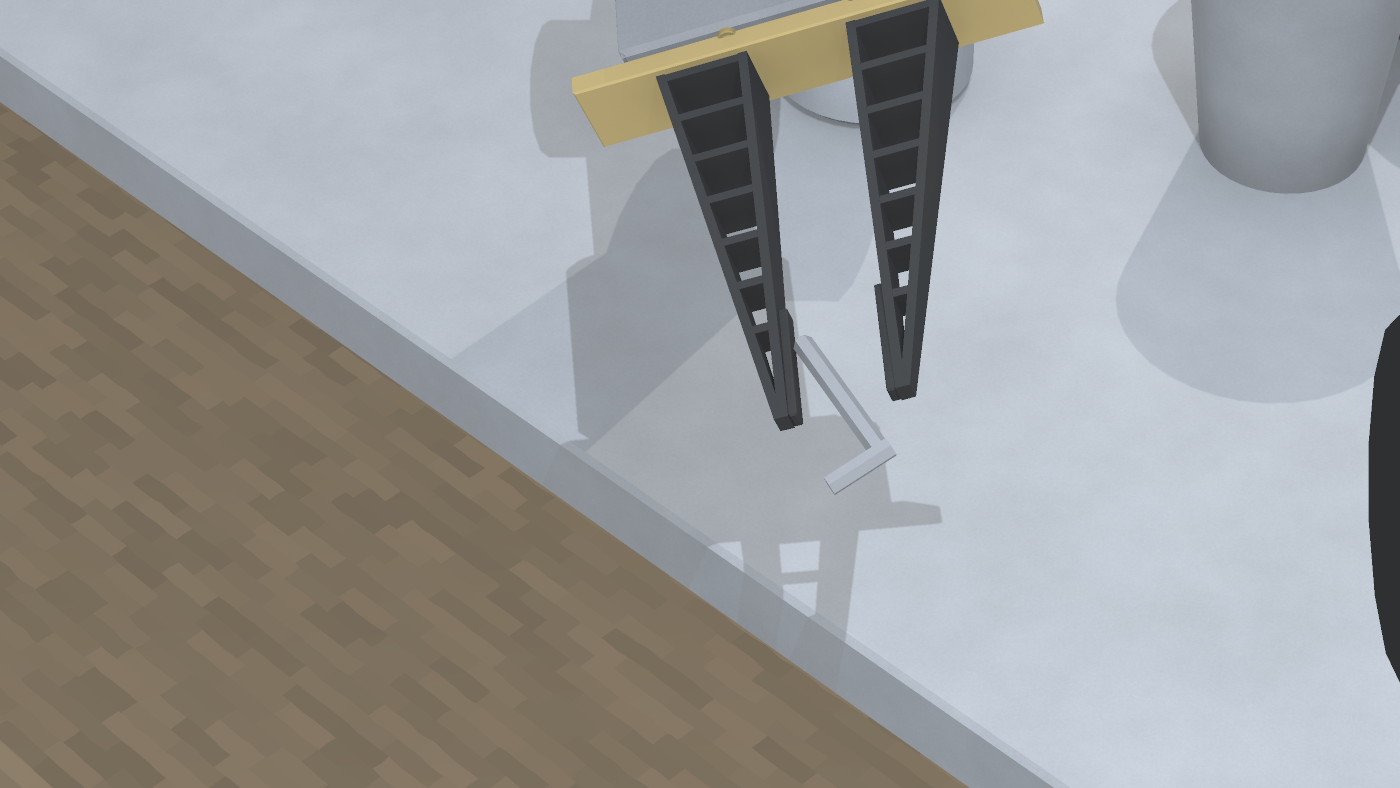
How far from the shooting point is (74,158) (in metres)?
2.266

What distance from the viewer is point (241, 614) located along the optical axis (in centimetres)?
193.6

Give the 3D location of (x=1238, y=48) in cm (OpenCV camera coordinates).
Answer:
(18.1, -11.6, 108.4)

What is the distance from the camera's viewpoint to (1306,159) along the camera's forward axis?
43.76 inches

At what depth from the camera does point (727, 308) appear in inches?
42.92

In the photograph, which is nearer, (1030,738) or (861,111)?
(861,111)

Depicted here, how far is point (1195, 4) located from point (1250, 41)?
0.029 meters

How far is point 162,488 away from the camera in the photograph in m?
2.019

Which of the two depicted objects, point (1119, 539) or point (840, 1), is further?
point (1119, 539)

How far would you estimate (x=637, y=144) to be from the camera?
1.157 meters

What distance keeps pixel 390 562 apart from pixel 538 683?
0.139 metres

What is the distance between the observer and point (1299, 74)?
108.1 centimetres

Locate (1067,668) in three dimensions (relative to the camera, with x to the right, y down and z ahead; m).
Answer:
(0.110, 0.082, 0.965)

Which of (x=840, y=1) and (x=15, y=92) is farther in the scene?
(x=15, y=92)

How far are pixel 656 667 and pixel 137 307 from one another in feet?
1.587

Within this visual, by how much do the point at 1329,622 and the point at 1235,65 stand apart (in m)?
0.214

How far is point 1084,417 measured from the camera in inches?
41.13
